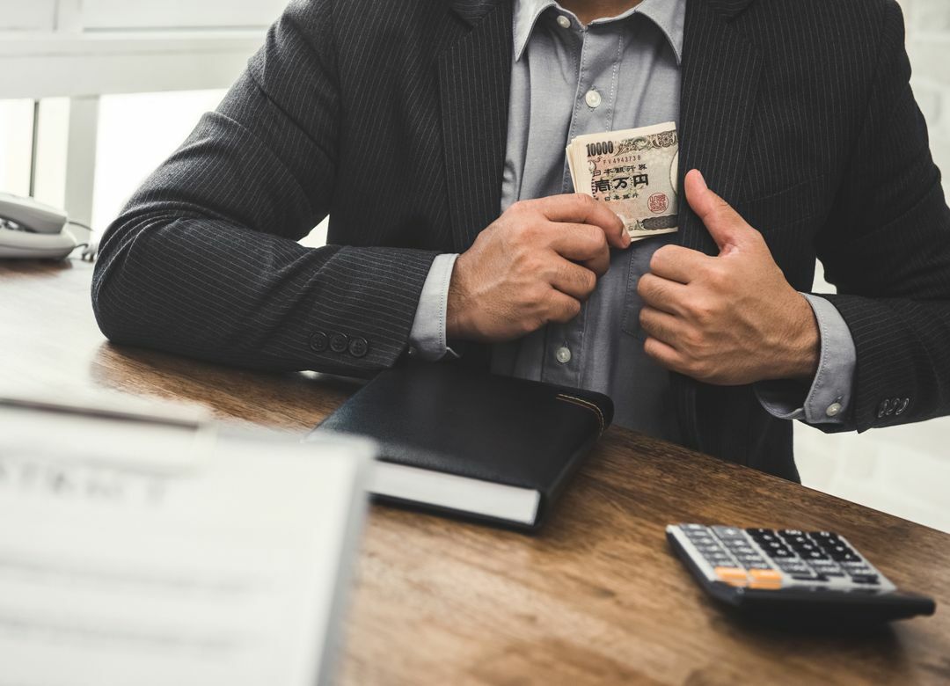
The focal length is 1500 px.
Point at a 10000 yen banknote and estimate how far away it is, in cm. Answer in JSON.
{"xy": [631, 175], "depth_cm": 114.1}
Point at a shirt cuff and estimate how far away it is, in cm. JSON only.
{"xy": [826, 378], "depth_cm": 110.6}
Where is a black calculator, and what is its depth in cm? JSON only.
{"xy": [792, 575], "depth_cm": 81.9}
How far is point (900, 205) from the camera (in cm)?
123.0
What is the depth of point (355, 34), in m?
1.181
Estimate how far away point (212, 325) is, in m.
1.074
